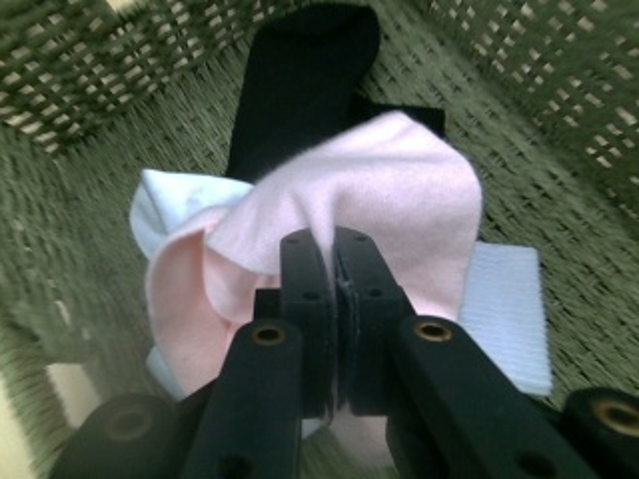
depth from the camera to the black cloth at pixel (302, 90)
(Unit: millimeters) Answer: 248mm
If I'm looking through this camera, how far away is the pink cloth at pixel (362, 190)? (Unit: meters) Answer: 0.130m
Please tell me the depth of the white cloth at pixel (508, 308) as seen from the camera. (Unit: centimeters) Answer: 20.8cm
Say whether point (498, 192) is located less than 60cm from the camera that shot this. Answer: Yes
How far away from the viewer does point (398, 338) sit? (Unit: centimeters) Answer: 7.3cm
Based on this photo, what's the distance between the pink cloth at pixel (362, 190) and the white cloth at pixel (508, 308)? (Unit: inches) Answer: 4.6in
